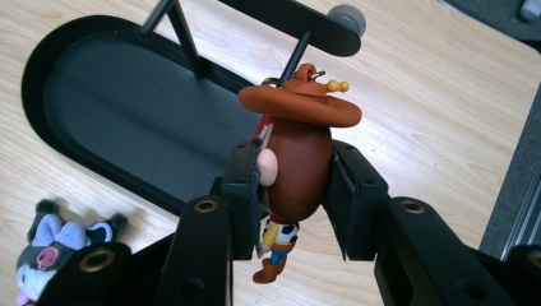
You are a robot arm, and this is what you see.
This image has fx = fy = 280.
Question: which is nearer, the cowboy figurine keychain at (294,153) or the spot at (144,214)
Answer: the cowboy figurine keychain at (294,153)

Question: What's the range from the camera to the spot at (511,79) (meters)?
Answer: roughly 0.344 m

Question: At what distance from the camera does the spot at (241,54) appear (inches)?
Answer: roughly 12.8 in

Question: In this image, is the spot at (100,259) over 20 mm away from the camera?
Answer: yep

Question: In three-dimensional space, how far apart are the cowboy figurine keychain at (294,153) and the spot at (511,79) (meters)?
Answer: roughly 0.404 m

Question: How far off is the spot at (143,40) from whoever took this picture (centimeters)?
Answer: roughly 31.3 cm

